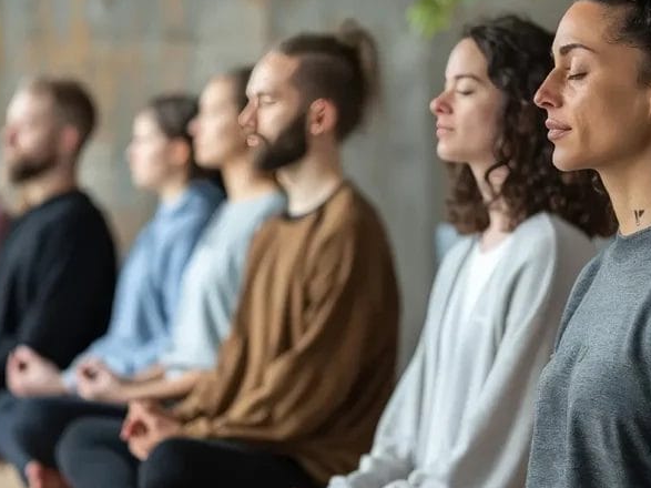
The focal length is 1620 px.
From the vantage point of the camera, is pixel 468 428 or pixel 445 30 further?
pixel 445 30

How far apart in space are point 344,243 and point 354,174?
3497 millimetres

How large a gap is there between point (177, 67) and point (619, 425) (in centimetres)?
486

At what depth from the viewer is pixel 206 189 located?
13.0 ft

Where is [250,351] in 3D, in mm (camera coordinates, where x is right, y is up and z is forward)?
(-133, -189, 2856)

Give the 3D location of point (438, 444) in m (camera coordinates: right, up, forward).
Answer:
(0.16, -0.28, 2.27)

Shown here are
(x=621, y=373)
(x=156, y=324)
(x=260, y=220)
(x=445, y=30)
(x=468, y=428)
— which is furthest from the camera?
(x=445, y=30)

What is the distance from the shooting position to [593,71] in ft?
5.36

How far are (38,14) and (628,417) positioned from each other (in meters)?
5.01

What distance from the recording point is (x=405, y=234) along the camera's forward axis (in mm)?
6217

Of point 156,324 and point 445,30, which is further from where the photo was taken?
point 445,30

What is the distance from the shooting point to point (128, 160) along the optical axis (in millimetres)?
6294

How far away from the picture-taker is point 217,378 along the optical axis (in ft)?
9.45

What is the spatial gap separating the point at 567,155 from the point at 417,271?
4.58 meters

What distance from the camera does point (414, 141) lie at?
20.2ft

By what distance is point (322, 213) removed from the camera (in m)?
2.75

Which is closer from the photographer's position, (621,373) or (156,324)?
(621,373)

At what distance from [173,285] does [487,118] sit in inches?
69.1

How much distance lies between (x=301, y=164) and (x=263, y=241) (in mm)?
228

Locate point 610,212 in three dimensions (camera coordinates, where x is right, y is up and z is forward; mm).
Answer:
(357, 40, 2016)

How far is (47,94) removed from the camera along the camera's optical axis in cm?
441

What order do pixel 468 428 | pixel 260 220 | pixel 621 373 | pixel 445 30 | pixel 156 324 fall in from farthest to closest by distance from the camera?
pixel 445 30
pixel 156 324
pixel 260 220
pixel 468 428
pixel 621 373

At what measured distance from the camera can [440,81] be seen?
246 inches
